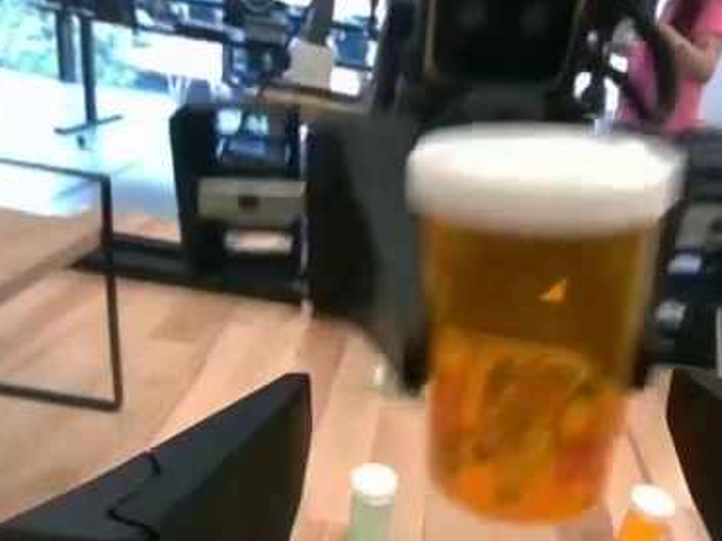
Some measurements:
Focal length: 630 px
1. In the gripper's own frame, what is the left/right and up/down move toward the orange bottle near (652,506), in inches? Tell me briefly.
Go 5 inches right and 8 inches down.
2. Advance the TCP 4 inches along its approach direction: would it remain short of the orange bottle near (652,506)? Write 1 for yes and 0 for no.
1
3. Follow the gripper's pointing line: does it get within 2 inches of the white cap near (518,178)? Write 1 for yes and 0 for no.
1
